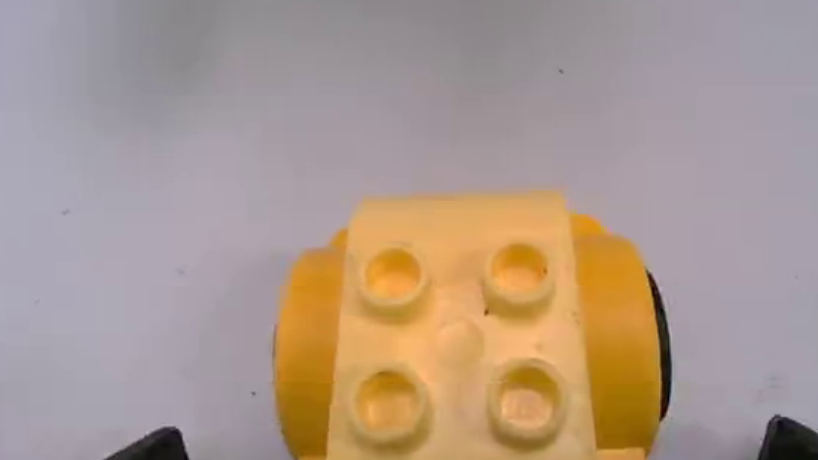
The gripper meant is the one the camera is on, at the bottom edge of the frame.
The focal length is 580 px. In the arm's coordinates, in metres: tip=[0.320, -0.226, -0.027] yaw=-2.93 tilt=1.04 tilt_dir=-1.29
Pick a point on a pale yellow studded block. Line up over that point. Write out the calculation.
Pale yellow studded block: at (460, 344)
Spot straight below the gripper: (473, 454)
Error right in the picture ≈ 0.001 m
Error up in the picture ≈ 0.007 m
Picture right, in the arm's axes = (cos(yaw), sin(yaw)) = (cos(-2.93), sin(-2.93)) = (-0.978, -0.210)
Picture up, in the arm's axes = (-sin(yaw), cos(yaw)) = (0.210, -0.978)
Move = error right × picture right + error up × picture up = 0.001 × (-0.978, -0.210) + 0.007 × (0.210, -0.978) = (0.000, -0.007) m
New position = tip + move = (0.320, -0.226) + (0.000, -0.007) = (0.320, -0.233) m
Distance to move = √(0.000² + (-0.007)²) = 0.007 m
Lined up before the move (within 0.02 m)? 0.007 < 0.02, so yes
